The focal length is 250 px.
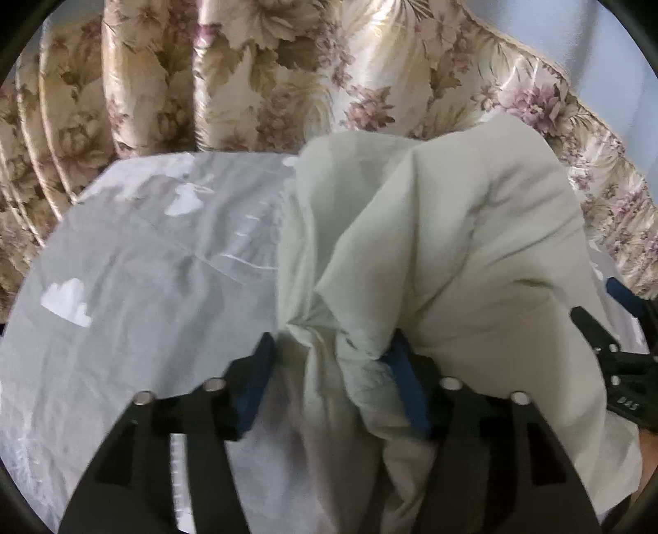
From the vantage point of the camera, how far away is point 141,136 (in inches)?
8.81

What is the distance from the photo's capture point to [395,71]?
18.7cm

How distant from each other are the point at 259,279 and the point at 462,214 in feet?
0.390

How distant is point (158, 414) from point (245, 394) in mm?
32

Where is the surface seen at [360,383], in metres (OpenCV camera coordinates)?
(0.013, 0.048, 0.099)

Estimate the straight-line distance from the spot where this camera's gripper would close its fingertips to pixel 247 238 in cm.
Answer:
9.0

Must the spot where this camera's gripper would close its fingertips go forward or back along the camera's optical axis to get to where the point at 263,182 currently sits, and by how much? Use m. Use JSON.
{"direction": "forward", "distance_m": 0.085}

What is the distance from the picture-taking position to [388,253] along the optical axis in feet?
0.324

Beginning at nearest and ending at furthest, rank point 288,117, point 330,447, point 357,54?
point 330,447, point 357,54, point 288,117

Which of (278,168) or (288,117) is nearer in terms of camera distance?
(278,168)

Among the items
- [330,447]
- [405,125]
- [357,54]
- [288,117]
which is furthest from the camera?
[288,117]

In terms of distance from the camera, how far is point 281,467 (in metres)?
0.088

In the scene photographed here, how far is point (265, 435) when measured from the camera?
0.097m

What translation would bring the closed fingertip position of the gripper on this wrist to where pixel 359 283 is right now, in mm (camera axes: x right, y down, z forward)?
(12, -30, -33)

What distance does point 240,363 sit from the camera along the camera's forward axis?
0.292ft

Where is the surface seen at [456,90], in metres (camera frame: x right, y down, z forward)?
(0.188, -0.268, 0.271)

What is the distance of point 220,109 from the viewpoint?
0.226 metres

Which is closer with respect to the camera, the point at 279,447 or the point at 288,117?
the point at 279,447

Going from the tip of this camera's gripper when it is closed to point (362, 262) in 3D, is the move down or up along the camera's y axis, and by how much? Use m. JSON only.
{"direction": "up", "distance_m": 0.038}

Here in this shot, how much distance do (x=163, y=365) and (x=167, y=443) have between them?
0.070 m

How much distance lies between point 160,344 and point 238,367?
2.61 inches

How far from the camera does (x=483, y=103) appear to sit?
0.272 metres

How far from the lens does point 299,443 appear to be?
3.84 inches

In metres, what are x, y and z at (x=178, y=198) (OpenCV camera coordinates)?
(-0.134, -0.064, 0.188)

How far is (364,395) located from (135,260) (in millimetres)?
172

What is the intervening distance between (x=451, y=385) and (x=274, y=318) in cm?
9.8

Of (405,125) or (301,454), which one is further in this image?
(405,125)
